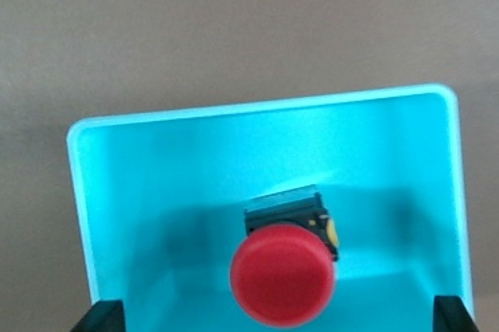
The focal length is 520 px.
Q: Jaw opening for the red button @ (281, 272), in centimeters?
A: 3.7 cm
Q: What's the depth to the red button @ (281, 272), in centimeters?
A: 18.7 cm
